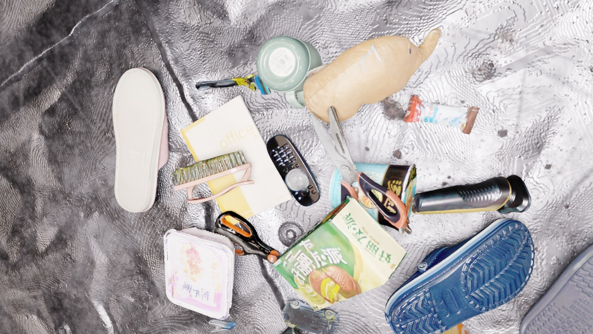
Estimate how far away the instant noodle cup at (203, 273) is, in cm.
79.9
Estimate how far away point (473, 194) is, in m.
0.607
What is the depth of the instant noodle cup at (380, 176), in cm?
67.3
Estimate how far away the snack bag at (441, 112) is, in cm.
65.4
